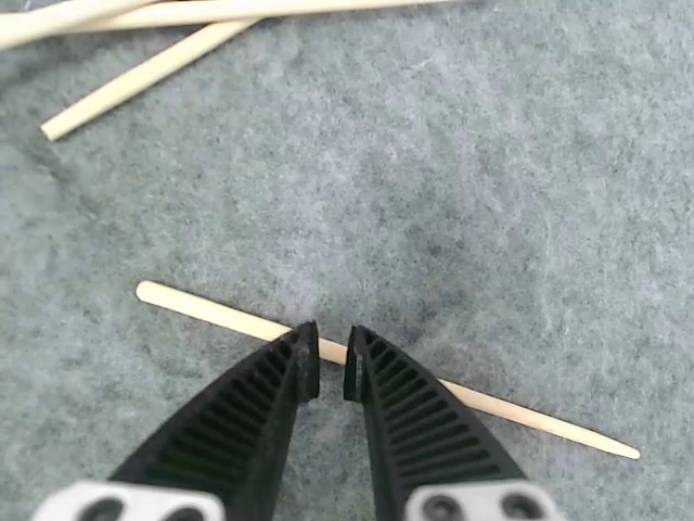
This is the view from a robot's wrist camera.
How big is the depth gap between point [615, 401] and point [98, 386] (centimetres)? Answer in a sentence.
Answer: That's about 6.4 cm.
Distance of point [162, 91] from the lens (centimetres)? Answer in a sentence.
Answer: It's about 14.3 cm away.
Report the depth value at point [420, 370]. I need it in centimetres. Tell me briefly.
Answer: Depth: 11.1 cm.
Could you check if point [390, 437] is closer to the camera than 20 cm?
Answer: yep
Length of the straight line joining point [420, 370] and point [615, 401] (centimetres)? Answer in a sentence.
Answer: I'd say 12.1 cm.
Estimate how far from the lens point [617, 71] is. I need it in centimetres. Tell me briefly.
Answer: 21.7 cm from the camera.
